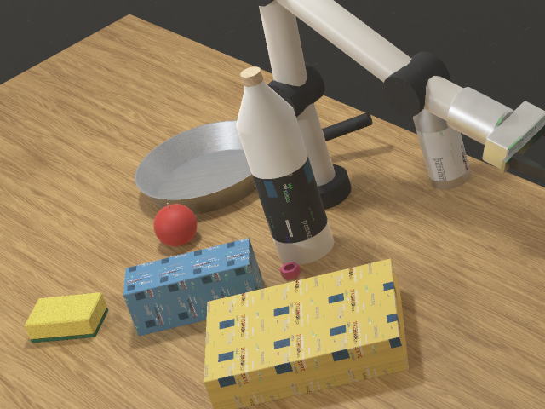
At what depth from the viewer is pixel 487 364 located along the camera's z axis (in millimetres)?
2624

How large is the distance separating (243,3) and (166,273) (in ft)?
8.732

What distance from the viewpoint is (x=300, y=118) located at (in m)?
3.013

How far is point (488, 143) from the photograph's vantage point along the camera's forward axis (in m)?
2.703

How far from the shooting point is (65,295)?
3074 millimetres

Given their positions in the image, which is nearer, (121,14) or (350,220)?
(350,220)

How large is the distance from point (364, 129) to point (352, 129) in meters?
0.114

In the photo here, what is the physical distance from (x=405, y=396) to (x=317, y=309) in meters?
0.204

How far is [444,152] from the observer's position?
2995mm

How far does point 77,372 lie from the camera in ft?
9.445

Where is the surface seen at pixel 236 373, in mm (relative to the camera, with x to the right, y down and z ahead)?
(-49, 229, 2665)

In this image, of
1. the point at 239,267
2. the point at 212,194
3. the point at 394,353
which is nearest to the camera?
the point at 394,353

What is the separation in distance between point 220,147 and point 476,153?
48.70 inches

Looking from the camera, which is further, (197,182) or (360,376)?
(197,182)

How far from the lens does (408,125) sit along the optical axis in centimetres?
463.2

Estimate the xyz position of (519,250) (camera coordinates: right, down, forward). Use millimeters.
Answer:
(355, 66, 2834)

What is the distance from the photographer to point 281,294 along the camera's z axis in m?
2.801
